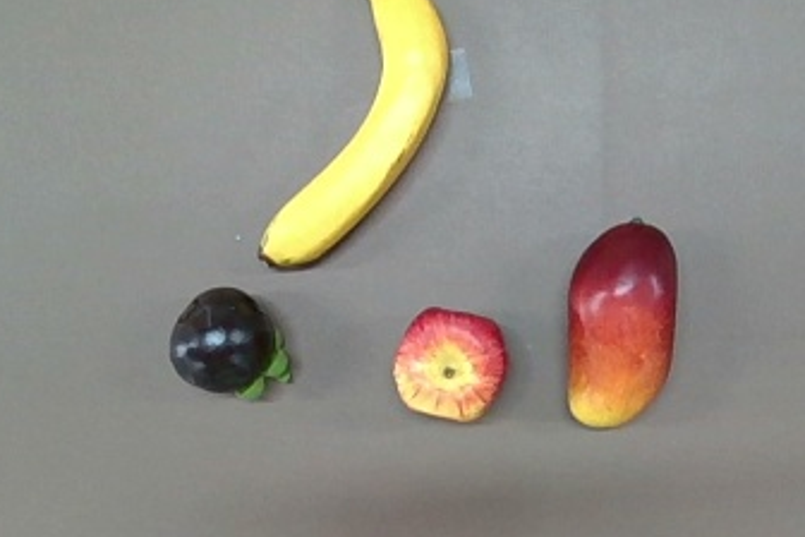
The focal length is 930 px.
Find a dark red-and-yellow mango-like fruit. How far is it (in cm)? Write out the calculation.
Position in the image: (624, 298)
Edges: (622, 224), (622, 423)
Span in the image = 423 - 224 = 199 px
Actual span ≈ 11.5 cm
Depth = focal length · actual span / span in the image = 930 · 11.5 / 199 = 53.7 cm
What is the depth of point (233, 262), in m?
0.58
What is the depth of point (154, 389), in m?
0.59
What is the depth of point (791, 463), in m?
0.59
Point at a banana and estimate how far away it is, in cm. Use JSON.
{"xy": [377, 154], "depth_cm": 52.8}
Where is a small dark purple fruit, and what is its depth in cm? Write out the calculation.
Position in the image: (228, 346)
Edges: (199, 295), (251, 398)
Span in the image = √((251 - 199)² + (398 - 295)²) = 115 px
Actual span ≈ 6.9 cm
Depth = focal length · actual span / span in the image = 930 · 6.9 / 115 = 55.8 cm
